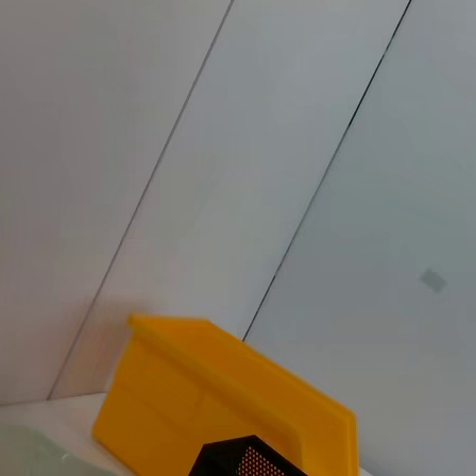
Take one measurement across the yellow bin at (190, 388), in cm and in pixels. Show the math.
True size ≈ 20.3 cm
Edges: (107, 395), (326, 395)
Size in pixels = 326 - 107 = 219 px
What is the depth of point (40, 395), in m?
0.616
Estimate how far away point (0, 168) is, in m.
0.463
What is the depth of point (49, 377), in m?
0.613
